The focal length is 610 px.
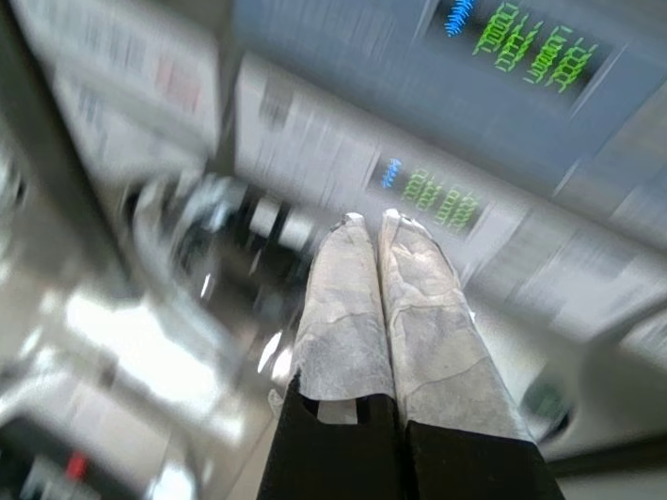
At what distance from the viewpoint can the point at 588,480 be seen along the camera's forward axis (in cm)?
75.3

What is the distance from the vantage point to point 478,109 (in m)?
0.284

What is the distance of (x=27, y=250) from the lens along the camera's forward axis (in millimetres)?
1105

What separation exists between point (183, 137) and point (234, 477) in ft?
2.946

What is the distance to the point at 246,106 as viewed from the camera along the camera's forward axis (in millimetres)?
374

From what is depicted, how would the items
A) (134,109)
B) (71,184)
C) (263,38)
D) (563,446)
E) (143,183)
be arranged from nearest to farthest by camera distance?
(263,38), (134,109), (143,183), (563,446), (71,184)

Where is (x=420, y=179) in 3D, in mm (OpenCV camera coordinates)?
(49, -40, 350)

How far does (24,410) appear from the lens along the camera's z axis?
1.078 meters

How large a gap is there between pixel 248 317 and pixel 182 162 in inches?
11.62

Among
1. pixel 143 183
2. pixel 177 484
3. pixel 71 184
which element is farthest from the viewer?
pixel 177 484

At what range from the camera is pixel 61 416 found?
1149mm

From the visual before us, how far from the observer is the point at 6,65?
58.2 cm

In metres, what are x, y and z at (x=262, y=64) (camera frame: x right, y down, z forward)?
(-0.038, -0.100, 0.331)

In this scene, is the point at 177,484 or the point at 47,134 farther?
the point at 177,484

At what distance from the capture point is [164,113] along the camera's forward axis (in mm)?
433

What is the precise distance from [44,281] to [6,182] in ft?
1.686

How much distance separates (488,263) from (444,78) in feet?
0.497

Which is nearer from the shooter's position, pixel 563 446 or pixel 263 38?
pixel 263 38

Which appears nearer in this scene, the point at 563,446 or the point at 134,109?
the point at 134,109

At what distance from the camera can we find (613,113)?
0.824ft

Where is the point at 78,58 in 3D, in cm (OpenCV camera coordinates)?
(-18.1, -13.6, 43.3)

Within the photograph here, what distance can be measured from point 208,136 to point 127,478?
36.15 inches

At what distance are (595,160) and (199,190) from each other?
0.331 meters
